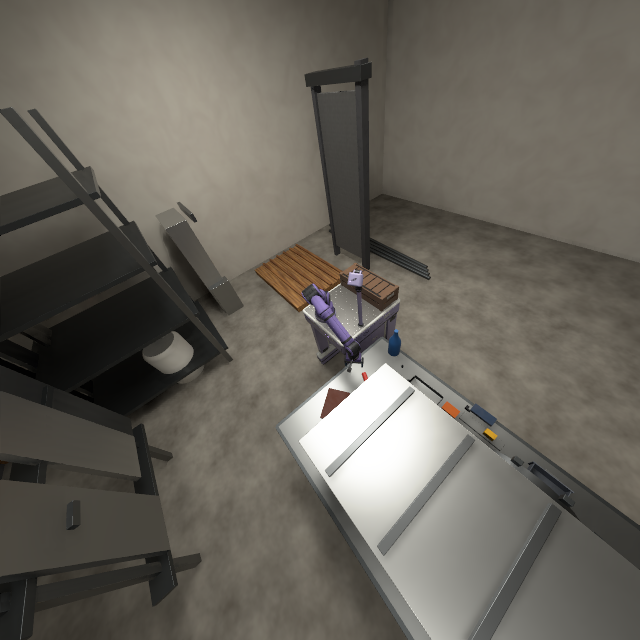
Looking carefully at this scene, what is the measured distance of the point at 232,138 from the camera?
10.489 ft

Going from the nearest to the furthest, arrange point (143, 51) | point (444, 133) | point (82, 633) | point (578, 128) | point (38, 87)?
point (82, 633)
point (38, 87)
point (143, 51)
point (578, 128)
point (444, 133)

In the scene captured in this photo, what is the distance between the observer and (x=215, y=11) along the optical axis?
8.253 feet

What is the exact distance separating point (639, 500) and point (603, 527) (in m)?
1.226

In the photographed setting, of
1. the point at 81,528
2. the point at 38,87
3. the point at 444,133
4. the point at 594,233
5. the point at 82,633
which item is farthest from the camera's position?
the point at 444,133

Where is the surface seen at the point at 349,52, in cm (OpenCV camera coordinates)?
(44.8, -406.1, 352.4)

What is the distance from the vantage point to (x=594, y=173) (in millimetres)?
2883

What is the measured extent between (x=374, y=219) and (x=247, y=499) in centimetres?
494.5

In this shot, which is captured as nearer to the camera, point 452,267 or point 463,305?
point 463,305

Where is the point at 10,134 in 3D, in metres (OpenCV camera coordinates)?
(-2.871, -1.721, 2.153)

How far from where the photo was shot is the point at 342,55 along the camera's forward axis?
348.8 centimetres

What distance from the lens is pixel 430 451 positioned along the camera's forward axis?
937 mm

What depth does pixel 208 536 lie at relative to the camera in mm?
1957

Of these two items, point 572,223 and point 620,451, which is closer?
point 620,451

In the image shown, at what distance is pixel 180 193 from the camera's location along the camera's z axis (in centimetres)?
316.4

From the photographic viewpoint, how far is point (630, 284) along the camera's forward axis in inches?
111.19

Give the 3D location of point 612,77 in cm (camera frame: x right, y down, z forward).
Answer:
(306.4, -254.1, 243.2)

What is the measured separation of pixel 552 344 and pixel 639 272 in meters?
1.769

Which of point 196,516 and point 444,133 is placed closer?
point 196,516

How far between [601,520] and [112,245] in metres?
3.951

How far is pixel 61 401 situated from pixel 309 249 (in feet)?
12.587

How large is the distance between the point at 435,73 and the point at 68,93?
15.231 feet

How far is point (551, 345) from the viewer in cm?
250.7
